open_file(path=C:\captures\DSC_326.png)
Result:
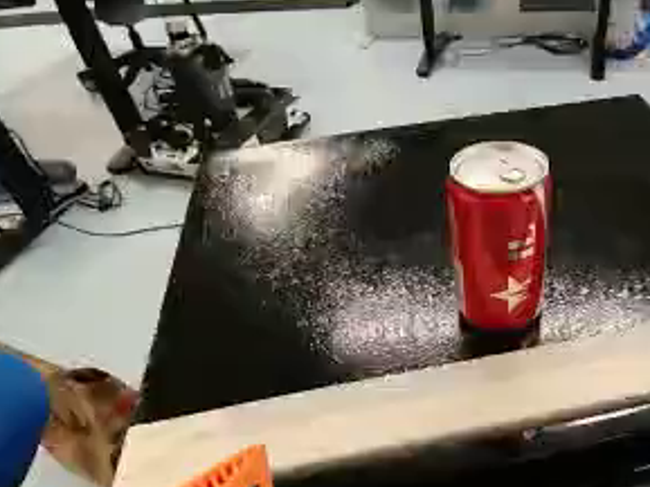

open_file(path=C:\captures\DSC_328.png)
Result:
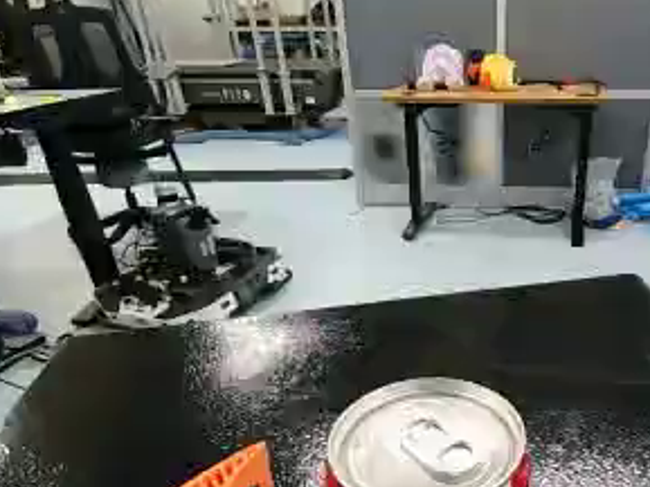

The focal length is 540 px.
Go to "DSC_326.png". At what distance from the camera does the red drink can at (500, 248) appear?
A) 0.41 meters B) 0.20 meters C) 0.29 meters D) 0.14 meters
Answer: C
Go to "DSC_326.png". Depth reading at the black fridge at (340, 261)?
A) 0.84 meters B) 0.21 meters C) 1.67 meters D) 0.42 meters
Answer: D
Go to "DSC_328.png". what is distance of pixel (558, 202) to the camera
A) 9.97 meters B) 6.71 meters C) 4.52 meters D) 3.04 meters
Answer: D
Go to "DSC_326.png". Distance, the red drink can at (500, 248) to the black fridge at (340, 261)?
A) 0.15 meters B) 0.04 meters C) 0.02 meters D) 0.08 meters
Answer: A
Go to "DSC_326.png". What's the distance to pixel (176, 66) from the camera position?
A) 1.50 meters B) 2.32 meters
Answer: B
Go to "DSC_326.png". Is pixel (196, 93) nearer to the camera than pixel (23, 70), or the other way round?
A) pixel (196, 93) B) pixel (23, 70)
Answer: A
